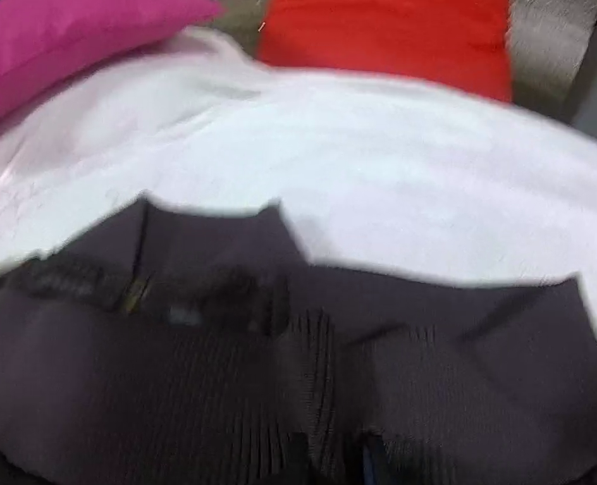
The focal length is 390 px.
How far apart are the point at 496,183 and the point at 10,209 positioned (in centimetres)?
44.3

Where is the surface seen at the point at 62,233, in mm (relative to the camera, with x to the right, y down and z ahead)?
(-182, -18, 265)

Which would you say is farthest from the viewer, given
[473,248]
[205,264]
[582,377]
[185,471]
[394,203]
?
[394,203]

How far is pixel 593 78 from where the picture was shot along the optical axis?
630 mm

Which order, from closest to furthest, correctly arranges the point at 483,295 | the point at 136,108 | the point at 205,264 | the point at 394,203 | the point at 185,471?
the point at 185,471 < the point at 483,295 < the point at 205,264 < the point at 394,203 < the point at 136,108

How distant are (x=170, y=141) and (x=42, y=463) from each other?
0.32m

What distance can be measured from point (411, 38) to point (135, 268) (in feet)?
1.70

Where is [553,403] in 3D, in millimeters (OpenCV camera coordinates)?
(106, 61, 125)

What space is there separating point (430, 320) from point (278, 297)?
0.07 meters

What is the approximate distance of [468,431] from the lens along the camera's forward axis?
117 millimetres

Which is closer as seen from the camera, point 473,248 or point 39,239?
point 473,248

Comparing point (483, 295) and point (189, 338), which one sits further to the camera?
point (483, 295)

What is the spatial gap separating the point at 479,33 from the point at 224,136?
17.62 inches

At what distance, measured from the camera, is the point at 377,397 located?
0.13 metres

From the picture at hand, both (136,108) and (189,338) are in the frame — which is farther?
(136,108)

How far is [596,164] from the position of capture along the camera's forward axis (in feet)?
1.20

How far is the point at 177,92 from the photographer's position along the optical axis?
0.41 meters

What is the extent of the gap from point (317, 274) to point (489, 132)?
30.4cm

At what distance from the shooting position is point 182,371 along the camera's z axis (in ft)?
0.44

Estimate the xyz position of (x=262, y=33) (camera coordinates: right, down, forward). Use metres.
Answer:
(-0.062, -0.334, 0.550)

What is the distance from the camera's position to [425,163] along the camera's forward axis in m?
0.31

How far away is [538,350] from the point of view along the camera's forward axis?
0.15 meters

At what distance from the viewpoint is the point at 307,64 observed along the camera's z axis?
524 mm
